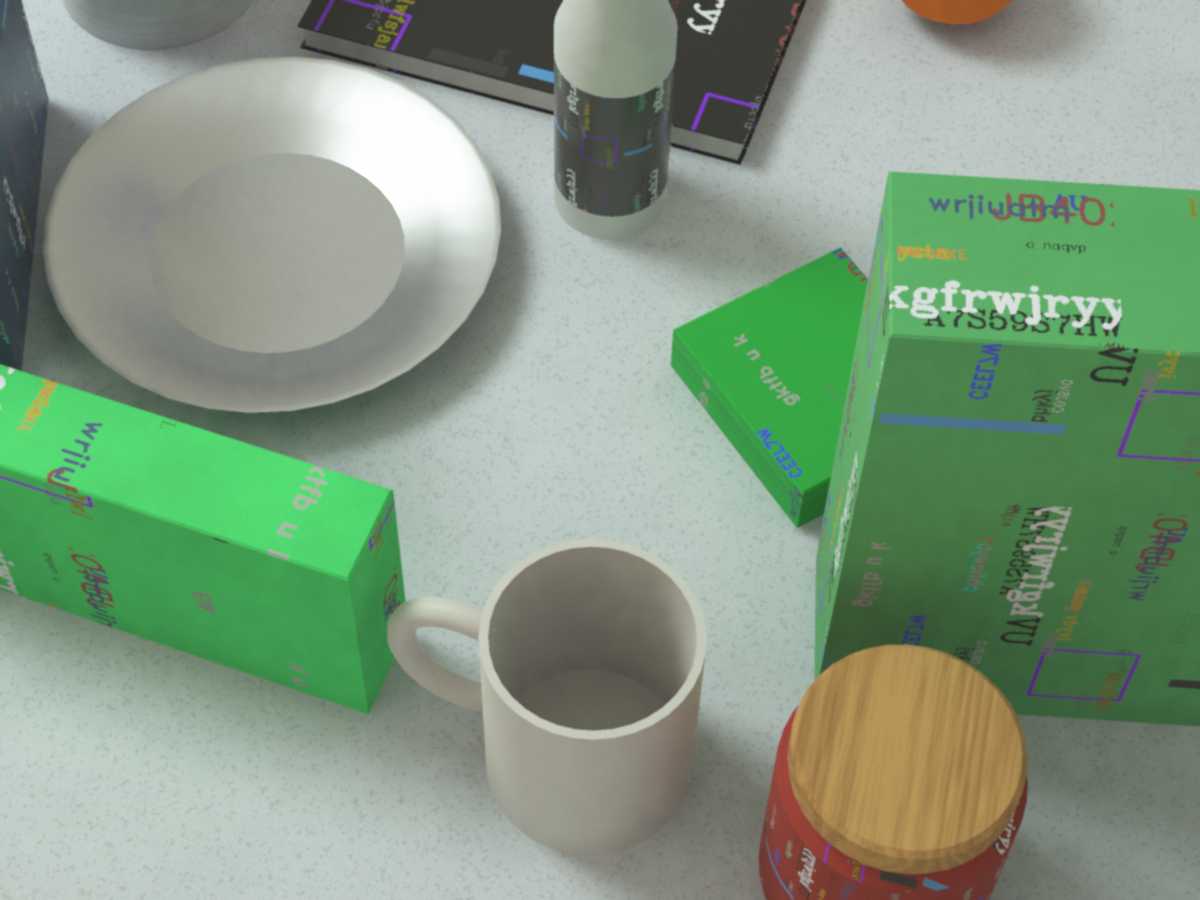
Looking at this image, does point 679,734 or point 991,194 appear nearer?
point 991,194

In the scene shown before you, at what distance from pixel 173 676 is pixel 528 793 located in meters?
0.147

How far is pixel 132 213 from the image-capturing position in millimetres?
920

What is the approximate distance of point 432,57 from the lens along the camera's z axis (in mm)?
962

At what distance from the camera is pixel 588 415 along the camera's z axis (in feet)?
2.883

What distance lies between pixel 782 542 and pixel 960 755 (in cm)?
17.2

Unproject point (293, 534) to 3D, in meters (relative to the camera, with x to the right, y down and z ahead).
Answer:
(-0.100, 0.027, 0.735)

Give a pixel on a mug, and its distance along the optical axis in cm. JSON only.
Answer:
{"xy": [577, 671], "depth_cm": 81.3}

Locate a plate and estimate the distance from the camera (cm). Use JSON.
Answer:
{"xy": [272, 234], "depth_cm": 92.1}

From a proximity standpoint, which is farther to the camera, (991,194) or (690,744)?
(690,744)

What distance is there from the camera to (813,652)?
823 millimetres

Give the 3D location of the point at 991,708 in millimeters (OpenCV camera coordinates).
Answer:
(122, 80, 702)

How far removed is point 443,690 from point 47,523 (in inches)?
5.78

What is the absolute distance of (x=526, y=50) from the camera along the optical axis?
965 millimetres

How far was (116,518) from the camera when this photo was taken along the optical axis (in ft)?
2.457

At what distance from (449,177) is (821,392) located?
0.605ft

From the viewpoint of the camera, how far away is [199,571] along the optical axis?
2.491 ft

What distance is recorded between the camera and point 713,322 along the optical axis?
0.873 metres

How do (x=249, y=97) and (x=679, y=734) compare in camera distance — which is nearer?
(x=679, y=734)
